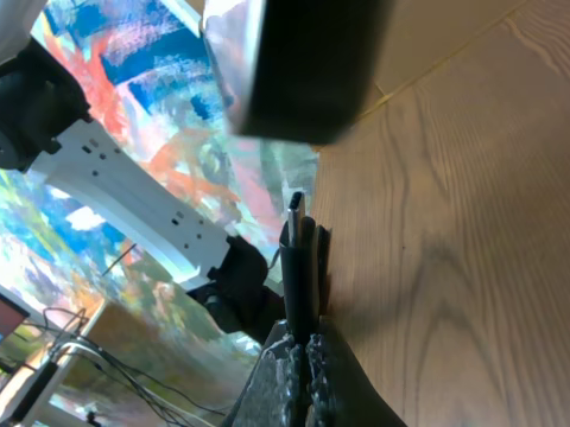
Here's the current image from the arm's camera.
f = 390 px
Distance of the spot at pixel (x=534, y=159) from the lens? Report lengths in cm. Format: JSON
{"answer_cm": 41.9}
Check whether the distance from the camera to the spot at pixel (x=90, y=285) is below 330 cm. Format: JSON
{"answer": true}
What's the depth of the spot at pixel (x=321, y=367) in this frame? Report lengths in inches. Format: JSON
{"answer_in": 2.8}
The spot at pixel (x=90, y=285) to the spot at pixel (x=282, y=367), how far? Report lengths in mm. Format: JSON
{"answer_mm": 1631}
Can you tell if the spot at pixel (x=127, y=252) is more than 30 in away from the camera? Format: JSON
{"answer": true}
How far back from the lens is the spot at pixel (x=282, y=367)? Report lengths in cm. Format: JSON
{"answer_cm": 7.3}
